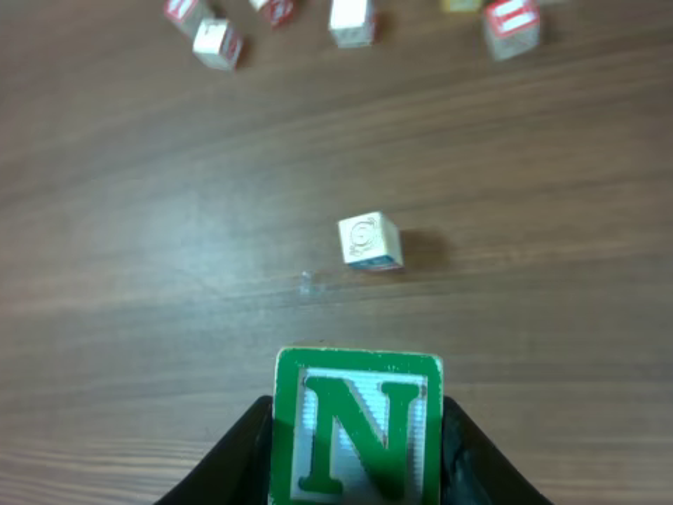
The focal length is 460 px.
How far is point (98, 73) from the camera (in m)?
0.50
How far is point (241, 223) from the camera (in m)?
0.41
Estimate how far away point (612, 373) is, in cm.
30.0
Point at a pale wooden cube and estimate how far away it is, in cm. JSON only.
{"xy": [215, 48], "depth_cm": 42.1}
